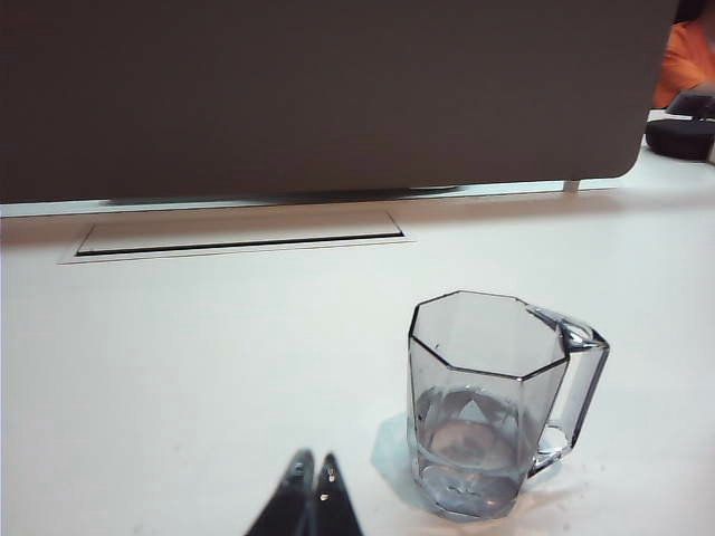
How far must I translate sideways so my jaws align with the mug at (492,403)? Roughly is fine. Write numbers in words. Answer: six centimetres to the right
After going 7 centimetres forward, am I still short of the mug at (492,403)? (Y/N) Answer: Y
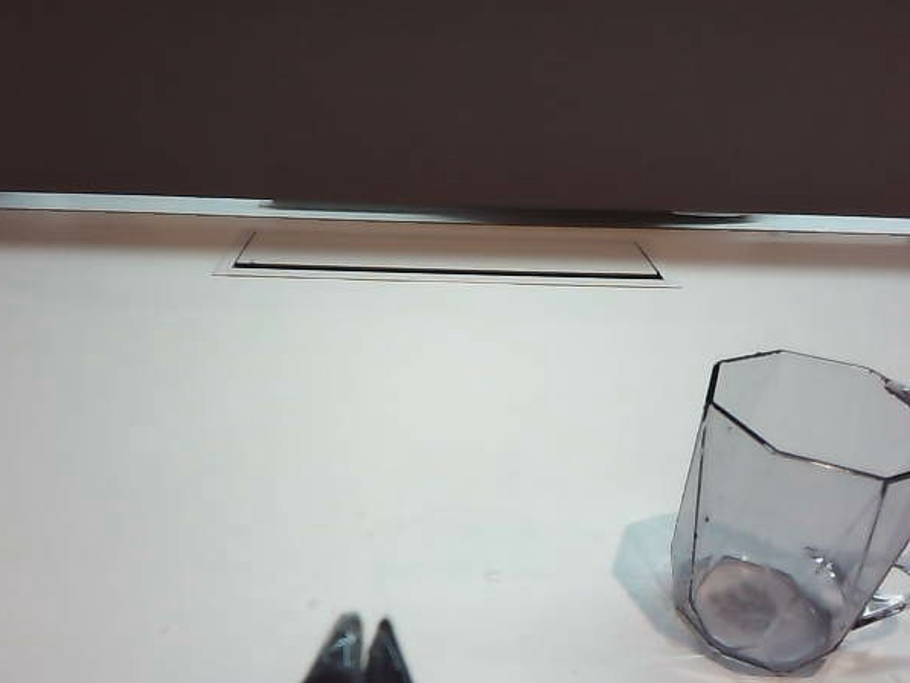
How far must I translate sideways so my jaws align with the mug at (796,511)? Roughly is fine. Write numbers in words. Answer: twelve centimetres to the right
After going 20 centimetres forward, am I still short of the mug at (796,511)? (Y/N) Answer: N
